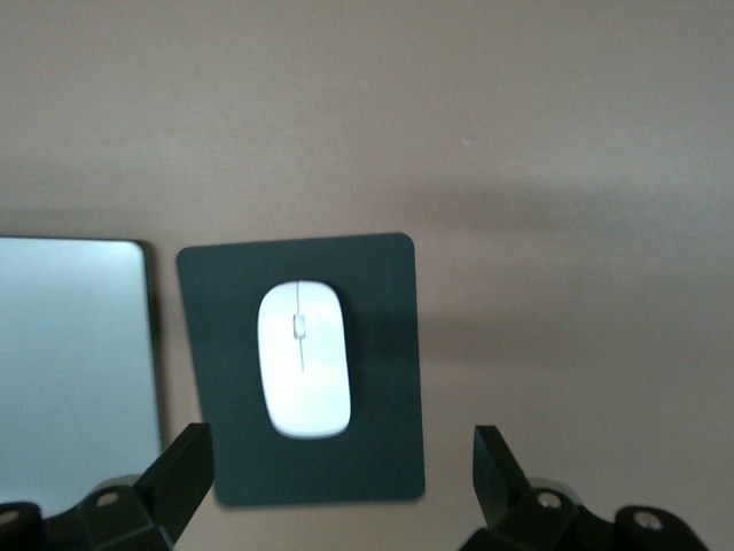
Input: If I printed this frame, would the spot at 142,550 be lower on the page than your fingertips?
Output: Yes.
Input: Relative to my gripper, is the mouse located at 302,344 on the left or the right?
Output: Left for the mouse located at 302,344.
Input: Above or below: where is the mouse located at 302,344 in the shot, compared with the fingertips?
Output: In the shot, the mouse located at 302,344 is above the fingertips.
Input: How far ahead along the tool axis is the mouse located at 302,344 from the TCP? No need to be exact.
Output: About 14 cm along the axis.
